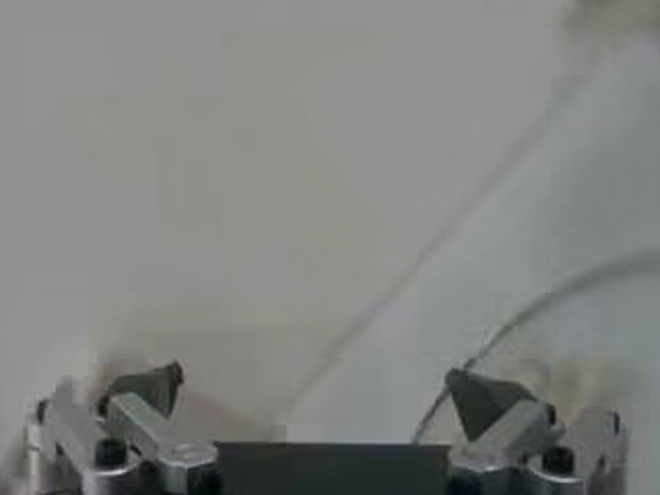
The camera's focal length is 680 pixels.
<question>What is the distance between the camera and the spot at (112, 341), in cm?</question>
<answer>72.4</answer>
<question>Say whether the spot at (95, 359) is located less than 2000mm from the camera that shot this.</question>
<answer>Yes.</answer>
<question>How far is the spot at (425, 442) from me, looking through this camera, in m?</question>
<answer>0.516</answer>
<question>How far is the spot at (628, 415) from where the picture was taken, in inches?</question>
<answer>14.8</answer>
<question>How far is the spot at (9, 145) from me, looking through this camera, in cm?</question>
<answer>66.7</answer>
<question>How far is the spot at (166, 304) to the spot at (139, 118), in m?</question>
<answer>0.197</answer>
